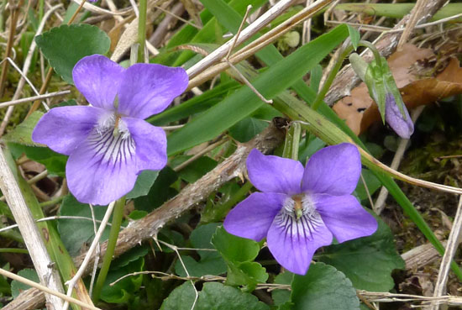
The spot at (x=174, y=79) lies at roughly 11.4 cm from the camera.
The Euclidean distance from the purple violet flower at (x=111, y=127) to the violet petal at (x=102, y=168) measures 0.7 cm.
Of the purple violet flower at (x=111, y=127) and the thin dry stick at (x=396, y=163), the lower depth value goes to the purple violet flower.
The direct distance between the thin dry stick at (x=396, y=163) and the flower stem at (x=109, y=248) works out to 6.1 cm.
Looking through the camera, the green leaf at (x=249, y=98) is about 13.5 cm away.
